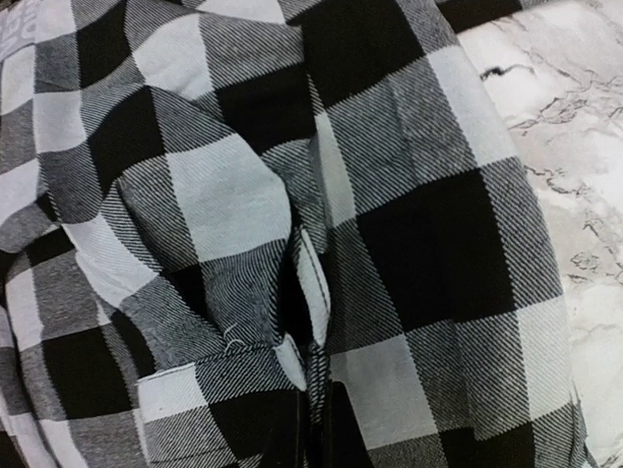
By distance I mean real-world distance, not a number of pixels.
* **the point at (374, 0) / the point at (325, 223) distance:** 8 cm.
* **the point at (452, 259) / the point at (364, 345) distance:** 4 cm.
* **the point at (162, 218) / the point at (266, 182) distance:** 4 cm.
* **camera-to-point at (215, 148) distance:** 10 cm.
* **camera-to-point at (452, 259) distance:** 9 cm.
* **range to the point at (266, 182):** 10 cm.
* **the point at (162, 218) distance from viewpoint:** 11 cm.
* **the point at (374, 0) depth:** 10 cm.
